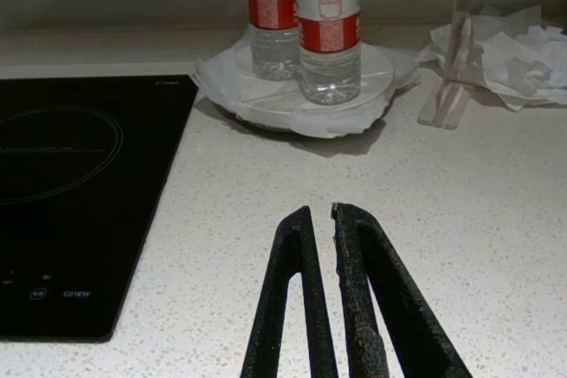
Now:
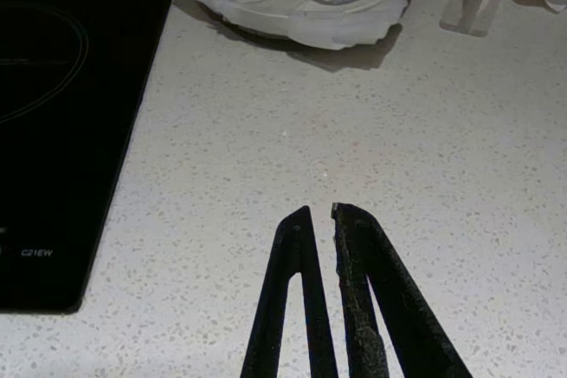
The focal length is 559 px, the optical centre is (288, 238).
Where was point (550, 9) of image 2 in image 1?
[510, 109]
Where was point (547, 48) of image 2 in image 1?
[507, 138]
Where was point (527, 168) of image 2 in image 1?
[492, 228]
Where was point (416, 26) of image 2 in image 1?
[398, 122]
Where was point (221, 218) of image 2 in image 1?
[232, 268]
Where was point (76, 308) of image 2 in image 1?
[108, 338]
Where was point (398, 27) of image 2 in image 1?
[382, 122]
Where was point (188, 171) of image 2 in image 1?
[205, 232]
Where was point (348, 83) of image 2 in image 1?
[340, 165]
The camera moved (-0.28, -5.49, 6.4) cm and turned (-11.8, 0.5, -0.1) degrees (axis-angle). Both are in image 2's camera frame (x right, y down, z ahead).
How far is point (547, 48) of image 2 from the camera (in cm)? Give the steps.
Match in image 1: (507, 138)
Lens distortion: small
With the camera's turn undone = (507, 138) rotated by (11.8, -0.5, 0.1) degrees = (515, 14)
Shift in y = 14 − 48 = -34 px
Pixels from centre = 14 − 238 = -224 px
Depth = (focal length × move down − pixels from centre × move ahead) ÷ shift = (559 × (-5.49) − (-224) × 6.4) ÷ (-34) = (-3068.91 − (-1433.6)) ÷ (-34) = -1635.31 ÷ (-34) = 48.1 cm
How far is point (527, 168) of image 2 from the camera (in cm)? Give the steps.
Match in image 1: (492, 228)
Lens distortion: small
With the camera's turn undone = (492, 228) rotated by (11.8, -0.5, 0.1) degrees = (492, 111)
Shift in y = 111 − 168 = -57 px
Pixels from centre = 111 − 238 = -127 px
Depth = (focal length × move down − pixels from centre × move ahead) ÷ shift = (559 × (-5.49) − (-127) × 6.4) ÷ (-57) = (-3068.91 − (-812.8)) ÷ (-57) = -2256.11 ÷ (-57) = 39.6 cm
